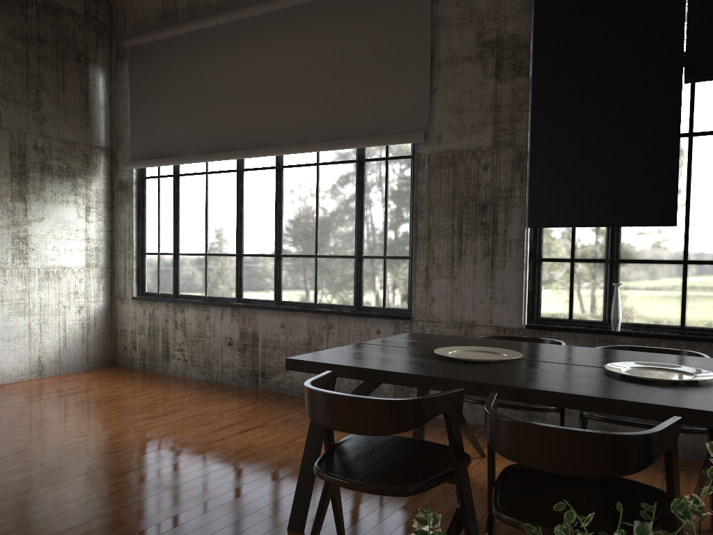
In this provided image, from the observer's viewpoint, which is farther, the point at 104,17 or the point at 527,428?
the point at 104,17

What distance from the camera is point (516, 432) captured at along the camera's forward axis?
231 centimetres

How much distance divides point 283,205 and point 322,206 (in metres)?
0.56

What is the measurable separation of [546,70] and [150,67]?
5.19 metres

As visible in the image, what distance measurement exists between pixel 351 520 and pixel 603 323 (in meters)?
2.97

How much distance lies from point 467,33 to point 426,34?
42cm

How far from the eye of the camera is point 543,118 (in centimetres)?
555

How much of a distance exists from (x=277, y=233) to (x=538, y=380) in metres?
4.73

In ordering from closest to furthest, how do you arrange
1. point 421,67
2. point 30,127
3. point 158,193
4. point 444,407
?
point 444,407 < point 421,67 < point 30,127 < point 158,193

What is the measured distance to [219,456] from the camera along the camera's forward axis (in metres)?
4.87

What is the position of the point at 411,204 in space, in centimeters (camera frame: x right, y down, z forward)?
(56, -85, 635)

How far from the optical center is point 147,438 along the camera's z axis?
17.5 ft

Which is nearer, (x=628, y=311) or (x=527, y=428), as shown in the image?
(x=527, y=428)

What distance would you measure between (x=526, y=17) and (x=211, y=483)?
15.6 ft

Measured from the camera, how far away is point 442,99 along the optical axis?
6033 mm

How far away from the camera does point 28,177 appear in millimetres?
7598

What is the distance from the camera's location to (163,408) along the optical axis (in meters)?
6.37

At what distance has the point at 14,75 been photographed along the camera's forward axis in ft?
24.3

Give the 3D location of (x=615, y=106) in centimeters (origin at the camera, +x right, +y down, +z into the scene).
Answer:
(219, -154, 523)

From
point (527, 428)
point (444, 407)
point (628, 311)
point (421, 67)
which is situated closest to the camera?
point (527, 428)

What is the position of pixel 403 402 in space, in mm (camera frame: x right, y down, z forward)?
(199, 490, 2619)

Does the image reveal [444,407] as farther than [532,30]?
No

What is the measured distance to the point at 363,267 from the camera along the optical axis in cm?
669
